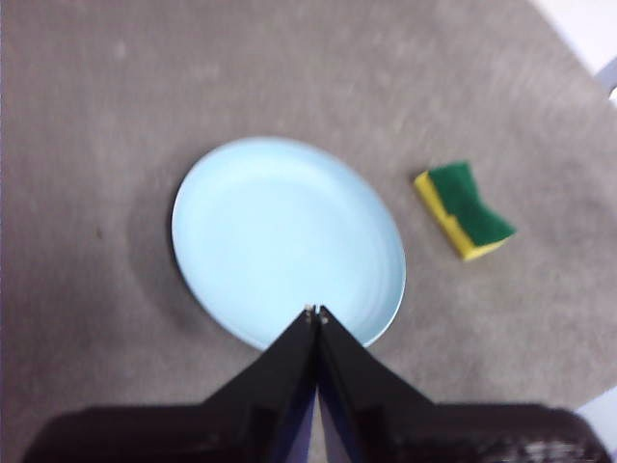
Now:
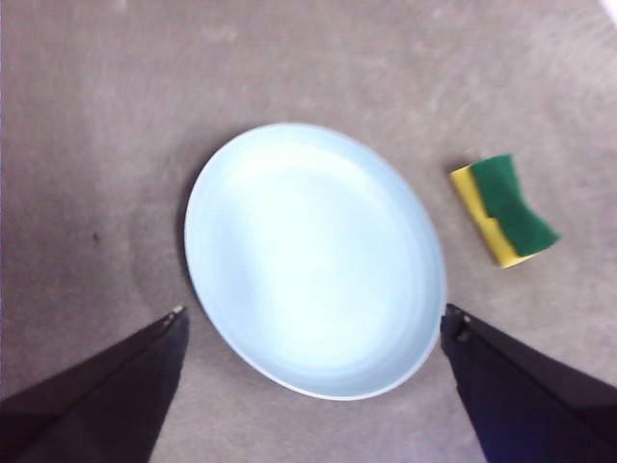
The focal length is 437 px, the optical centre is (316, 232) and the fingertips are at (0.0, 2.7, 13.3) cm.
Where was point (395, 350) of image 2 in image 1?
[361, 325]
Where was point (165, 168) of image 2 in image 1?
[156, 177]
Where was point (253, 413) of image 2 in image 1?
[234, 374]
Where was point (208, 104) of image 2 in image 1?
[195, 128]
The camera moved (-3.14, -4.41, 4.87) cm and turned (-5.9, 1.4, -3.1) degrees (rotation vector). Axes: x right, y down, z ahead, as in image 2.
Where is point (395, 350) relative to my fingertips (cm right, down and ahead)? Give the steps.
Same point in image 1: (361, 325)
Lens distortion: small
Without the rotation = (361, 325) rotated by (5.9, -1.4, 3.1) degrees = (346, 281)
Shift in y = 281 − 350 = -69 px
Pixels from centre = 281 − 232 = 49 px
Depth = (focal length × move down − pixels from centre × move ahead) ÷ shift = (437 × (-4.41) − 49 × 4.87) ÷ (-69) = (-1927.17 − 238.63) ÷ (-69) = -2165.8 ÷ (-69) = 31.4 cm
Right of the camera = (x − centre x) × depth ÷ focal length = (395 − 316) × 31.4 ÷ 437 = 5.7 cm
Down from the camera = (y − centre y) × depth ÷ focal length = (350 − 232) × 31.4 ÷ 437 = 8.5 cm
Offset = (right, down, depth) − fingertips = (5.7, 8.5, 31.4) − (0.0, 2.7, 13.3) = (5.7, 5.8, 18.1) cm
Between the fingers? no
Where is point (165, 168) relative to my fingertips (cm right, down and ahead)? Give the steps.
Same point in image 1: (156, 177)
Lens distortion: small
Without the rotation = (156, 177) rotated by (5.9, -1.4, 3.1) degrees = (145, 121)
Shift in y = 121 − 168 = -47 px
Pixels from centre = 121 − 232 = -111 px
Depth = (focal length × move down − pixels from centre × move ahead) ÷ shift = (437 × (-4.41) − (-111) × 4.87) ÷ (-47) = (-1927.17 − (-540.57)) ÷ (-47) = -1386.6 ÷ (-47) = 29.5 cm
Right of the camera = (x − centre x) × depth ÷ focal length = (165 − 316) × 29.5 ÷ 437 = -10.2 cm
Down from the camera = (y − centre y) × depth ÷ focal length = (168 − 232) × 29.5 ÷ 437 = -4.3 cm
Offset = (right, down, depth) − fingertips = (-10.2, -4.3, 29.5) − (0.0, 2.7, 13.3) = (-10.2, -7.0, 16.2) cm
Between the fingers? no
